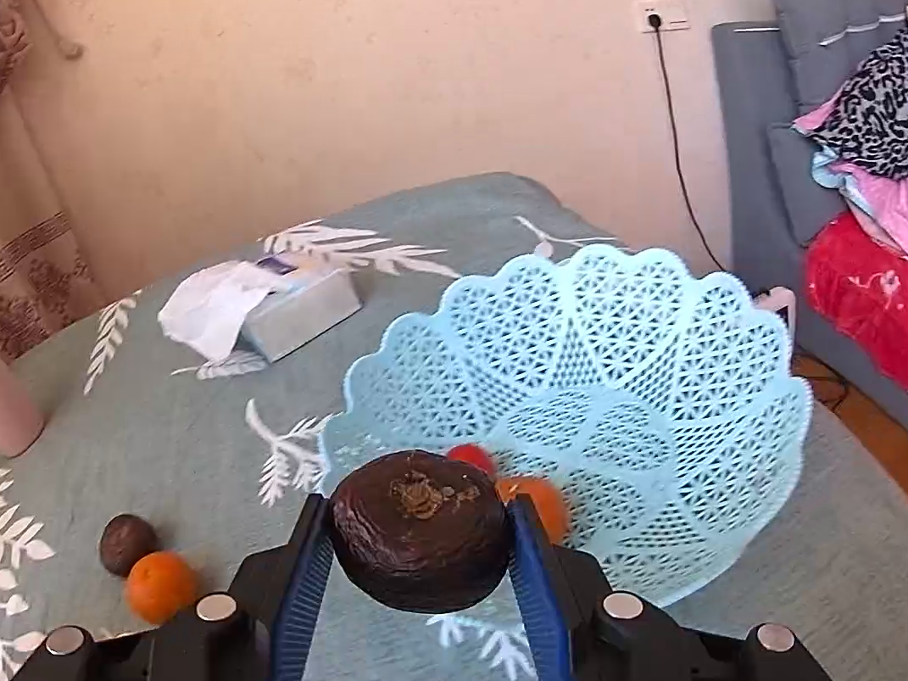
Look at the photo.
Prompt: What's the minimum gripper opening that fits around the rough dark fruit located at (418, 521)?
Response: 3.8 cm

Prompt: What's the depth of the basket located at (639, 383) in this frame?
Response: 26.1 cm

